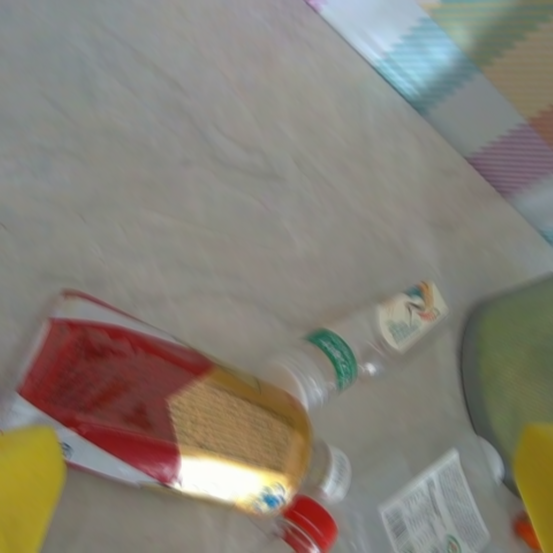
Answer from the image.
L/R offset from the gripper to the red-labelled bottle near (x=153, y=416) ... 55 mm to the left
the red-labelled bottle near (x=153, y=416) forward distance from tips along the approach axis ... 75 mm
